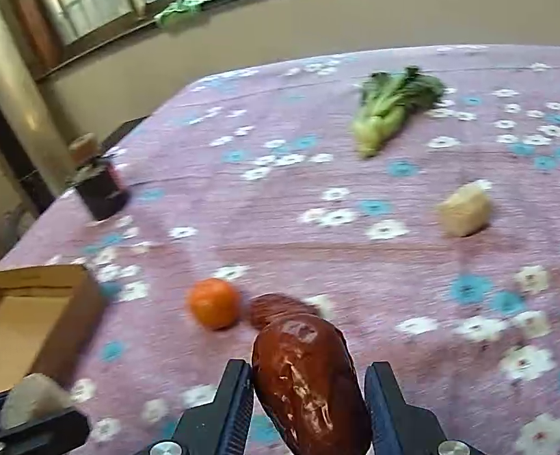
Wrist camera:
camera-to-red date seen at (312, 402) distance:
101 millimetres.
point (410, 412) camera range:
89 millimetres.
point (56, 137) distance from lens:
1840 millimetres.
measured distance the red date seen at (312, 402) to point (68, 41):
2358 millimetres.
point (362, 404) depth from viewpoint:
105 millimetres.
Euclidean distance point (413, 94) to point (410, 412):
391 millimetres.
point (317, 357) camera depth:
108 millimetres.
